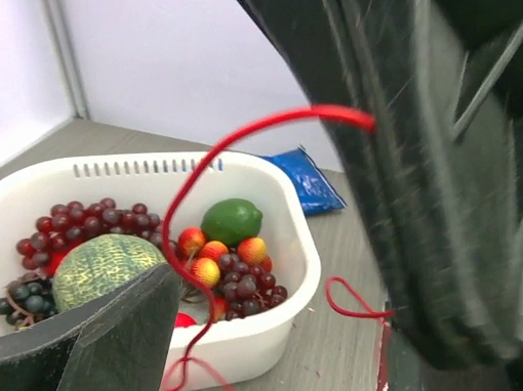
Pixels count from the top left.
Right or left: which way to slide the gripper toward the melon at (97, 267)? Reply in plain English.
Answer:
I'm going with left.
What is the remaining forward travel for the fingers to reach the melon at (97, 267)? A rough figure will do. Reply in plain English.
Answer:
0.14 m more.
